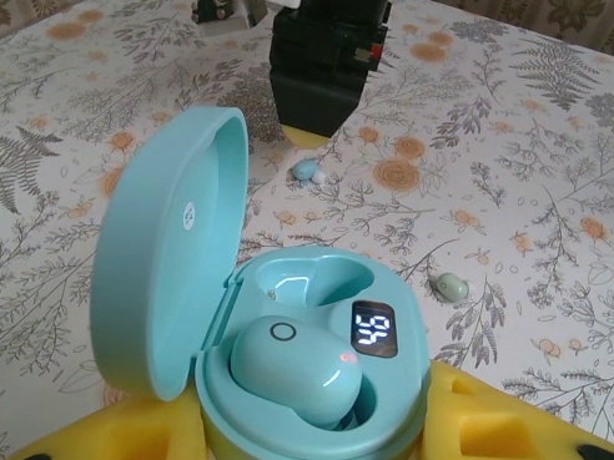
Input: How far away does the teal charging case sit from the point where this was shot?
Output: About 8.5 centimetres.
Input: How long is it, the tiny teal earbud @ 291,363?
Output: 2.0 centimetres, roughly.
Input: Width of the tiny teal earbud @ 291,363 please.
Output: It measures about 1.3 centimetres.
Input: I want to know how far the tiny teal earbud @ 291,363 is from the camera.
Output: It's about 7.3 centimetres away.
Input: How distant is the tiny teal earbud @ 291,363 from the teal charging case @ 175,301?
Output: They're about 2.5 centimetres apart.
